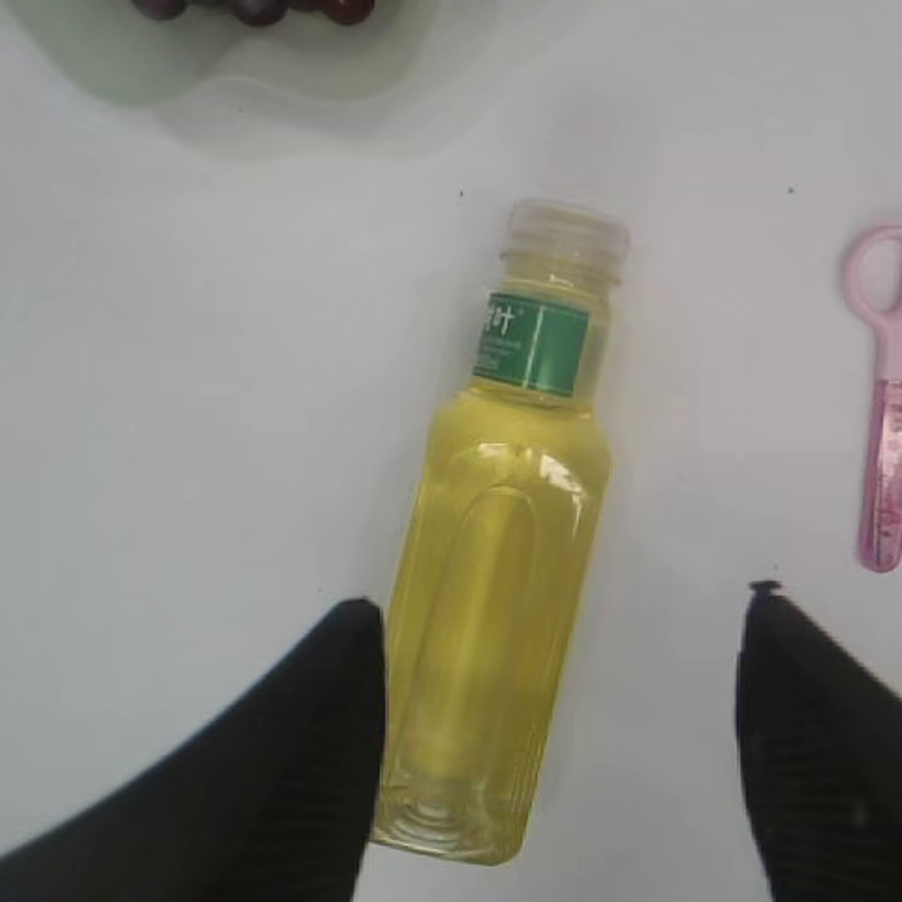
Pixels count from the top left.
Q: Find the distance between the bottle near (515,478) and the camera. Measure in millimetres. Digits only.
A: 278
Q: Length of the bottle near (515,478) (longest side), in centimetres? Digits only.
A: 20.4
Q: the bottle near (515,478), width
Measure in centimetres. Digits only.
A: 5.6
